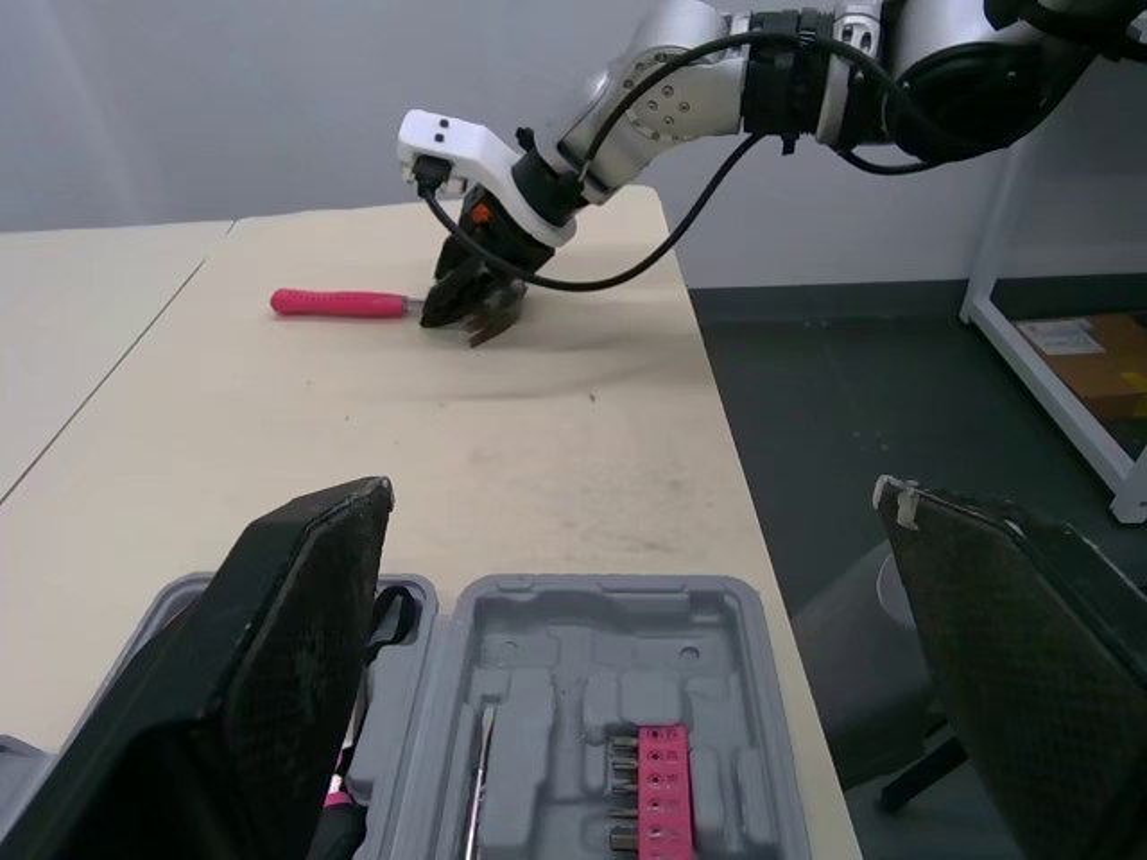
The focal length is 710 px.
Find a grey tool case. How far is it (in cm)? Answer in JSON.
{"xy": [579, 658], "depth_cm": 26.5}
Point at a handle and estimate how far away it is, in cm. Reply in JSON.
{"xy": [293, 303], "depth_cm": 49.1}
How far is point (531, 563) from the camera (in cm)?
31.6
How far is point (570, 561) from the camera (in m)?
0.316
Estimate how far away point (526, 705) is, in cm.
24.6
